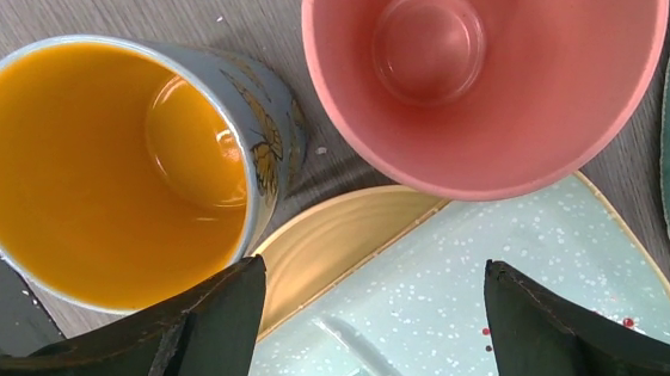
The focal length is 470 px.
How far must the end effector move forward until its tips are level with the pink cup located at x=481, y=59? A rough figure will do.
13 centimeters
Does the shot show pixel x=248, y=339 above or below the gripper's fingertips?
below
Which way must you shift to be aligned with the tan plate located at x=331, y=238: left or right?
left
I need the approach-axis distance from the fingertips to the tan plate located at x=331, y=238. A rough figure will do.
7 centimeters
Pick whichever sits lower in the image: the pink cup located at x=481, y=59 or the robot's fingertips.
the robot's fingertips
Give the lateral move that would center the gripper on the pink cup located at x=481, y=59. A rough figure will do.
5 centimeters to the right
